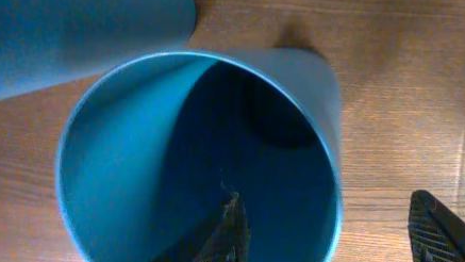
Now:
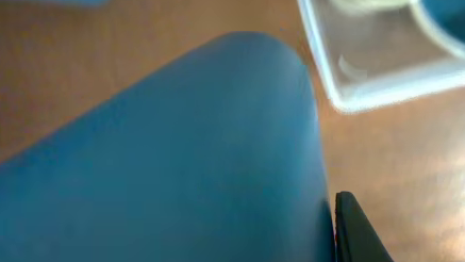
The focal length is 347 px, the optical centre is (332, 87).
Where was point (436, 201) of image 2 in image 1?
out of view
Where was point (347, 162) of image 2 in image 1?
out of view
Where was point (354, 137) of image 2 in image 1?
out of view
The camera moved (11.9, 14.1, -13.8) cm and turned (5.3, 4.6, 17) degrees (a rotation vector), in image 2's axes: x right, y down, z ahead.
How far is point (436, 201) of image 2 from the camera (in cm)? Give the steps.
In image 1: out of view, so can't triangulate
Estimated depth ≈ 43.2 cm
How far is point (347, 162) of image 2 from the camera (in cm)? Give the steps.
In image 1: out of view, so can't triangulate
Estimated depth ≈ 42.5 cm
